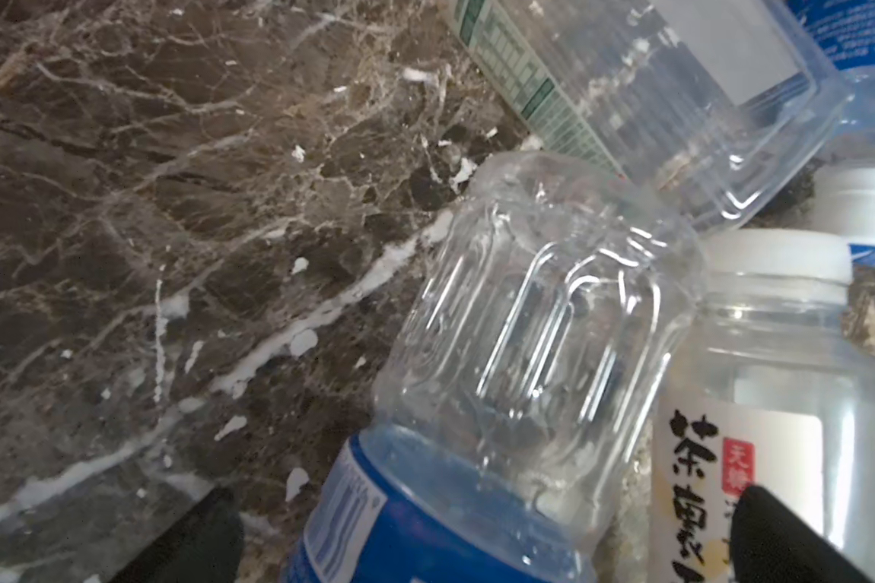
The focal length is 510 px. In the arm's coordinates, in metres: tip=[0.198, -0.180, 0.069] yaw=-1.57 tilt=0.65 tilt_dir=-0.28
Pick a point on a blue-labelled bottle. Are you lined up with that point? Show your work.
Blue-labelled bottle: at (437, 571)
Spot straight below the gripper: (476, 517)
Offset right in the picture ≈ -0.007 m
Offset up in the picture ≈ -0.007 m
Picture right, in the arm's axes = (cos(yaw), sin(yaw)) = (cos(-1.57), sin(-1.57)) = (0.001, -1.000)
Picture up, in the arm's axes = (-sin(yaw), cos(yaw)) = (1.000, 0.001)
Move = offset right * picture right + offset up * picture up = -0.007 * (0.001, -1.000) + (-0.007) * (1.000, 0.001) = (-0.007, 0.007) m
Goal = tip + move = (0.198, -0.180) + (-0.007, 0.007) = (0.191, -0.173) m
Distance to move = sqrt((-0.007)^2 + 0.007^2) = 0.010 m
Lined up (within 0.02 m)? 0.010 < 0.02, so yes
